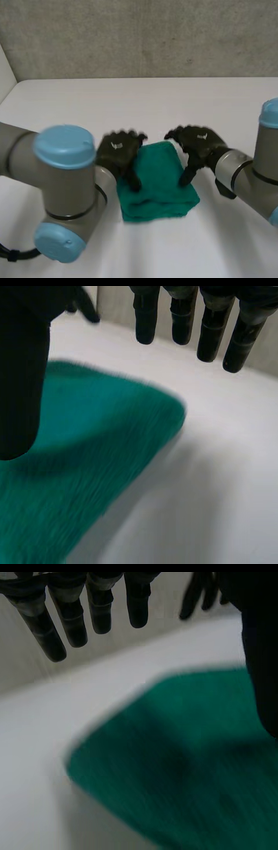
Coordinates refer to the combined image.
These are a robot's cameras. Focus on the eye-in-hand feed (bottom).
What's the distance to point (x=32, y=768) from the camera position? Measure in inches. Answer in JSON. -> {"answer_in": 10.8}
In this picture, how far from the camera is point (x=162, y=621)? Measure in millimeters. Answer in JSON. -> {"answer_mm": 781}
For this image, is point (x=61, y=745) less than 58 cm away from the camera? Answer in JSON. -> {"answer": true}
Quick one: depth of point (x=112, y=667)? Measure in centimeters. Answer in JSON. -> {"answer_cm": 59.5}
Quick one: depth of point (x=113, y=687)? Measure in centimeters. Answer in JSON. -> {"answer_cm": 46.2}
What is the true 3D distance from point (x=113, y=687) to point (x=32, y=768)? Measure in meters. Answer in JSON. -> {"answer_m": 0.232}
